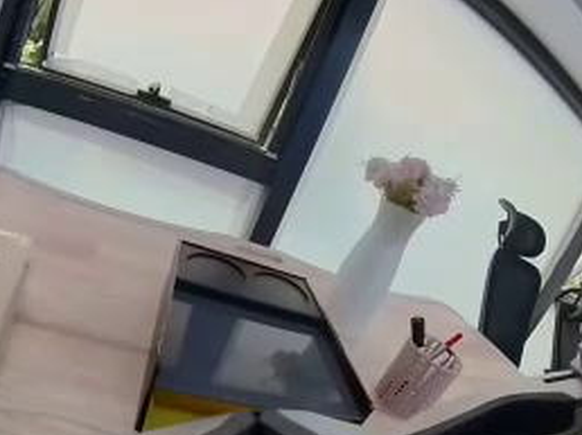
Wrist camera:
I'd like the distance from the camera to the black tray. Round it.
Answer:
approx. 0.35 m
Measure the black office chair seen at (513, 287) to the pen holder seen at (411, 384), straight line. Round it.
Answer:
approx. 0.87 m
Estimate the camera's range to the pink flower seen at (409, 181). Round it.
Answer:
approx. 0.47 m
